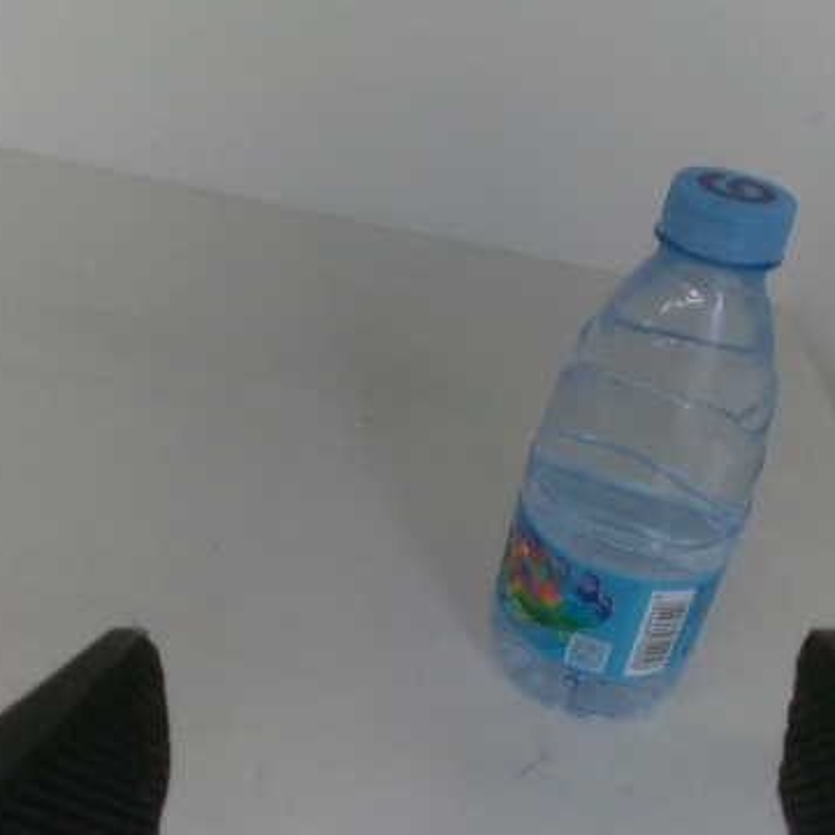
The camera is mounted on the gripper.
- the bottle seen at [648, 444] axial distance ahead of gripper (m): 0.148
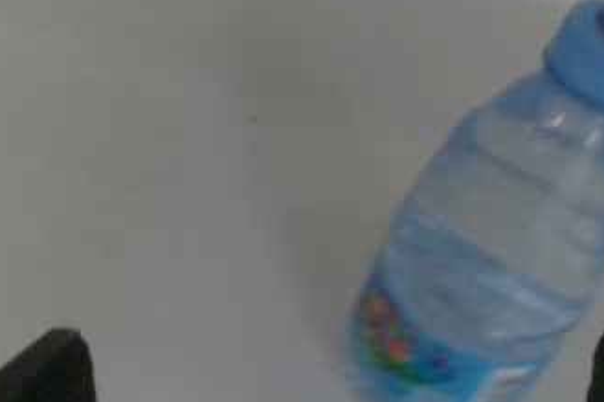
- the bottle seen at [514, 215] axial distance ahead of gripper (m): 0.098
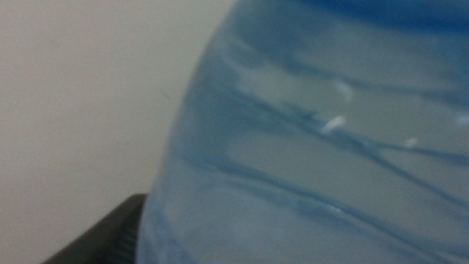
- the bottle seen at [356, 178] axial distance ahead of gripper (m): 0.091
